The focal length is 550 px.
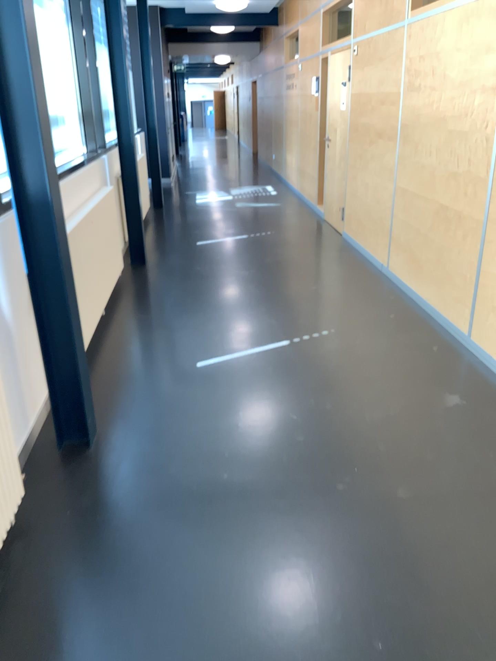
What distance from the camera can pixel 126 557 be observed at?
201 cm

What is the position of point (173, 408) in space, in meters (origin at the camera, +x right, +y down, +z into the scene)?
(-0.40, 0.46, 3.00)

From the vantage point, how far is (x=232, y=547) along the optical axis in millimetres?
2047

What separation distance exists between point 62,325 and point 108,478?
70 centimetres

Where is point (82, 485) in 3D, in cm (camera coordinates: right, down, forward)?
(-71, 70, 240)

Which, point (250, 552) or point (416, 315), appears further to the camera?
point (416, 315)

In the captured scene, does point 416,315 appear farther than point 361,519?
Yes

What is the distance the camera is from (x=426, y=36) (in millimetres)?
3930

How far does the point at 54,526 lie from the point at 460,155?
10.3ft

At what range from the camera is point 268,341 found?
383cm

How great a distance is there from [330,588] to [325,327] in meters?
2.37

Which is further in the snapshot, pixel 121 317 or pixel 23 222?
pixel 121 317

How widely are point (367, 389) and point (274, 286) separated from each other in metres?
2.01

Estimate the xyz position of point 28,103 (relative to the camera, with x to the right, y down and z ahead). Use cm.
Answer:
(-84, -84, 212)

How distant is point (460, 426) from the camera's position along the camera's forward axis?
2.78 meters

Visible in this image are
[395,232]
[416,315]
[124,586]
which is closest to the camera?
[124,586]

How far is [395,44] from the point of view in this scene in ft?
14.9

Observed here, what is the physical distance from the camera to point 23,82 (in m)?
2.11

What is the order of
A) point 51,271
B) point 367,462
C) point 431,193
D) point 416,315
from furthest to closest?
point 416,315, point 431,193, point 367,462, point 51,271

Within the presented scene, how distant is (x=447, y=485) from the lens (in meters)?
2.36

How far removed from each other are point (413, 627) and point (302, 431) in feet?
3.77

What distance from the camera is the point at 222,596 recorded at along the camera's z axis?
1.84m

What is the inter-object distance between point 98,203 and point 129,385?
5.69ft
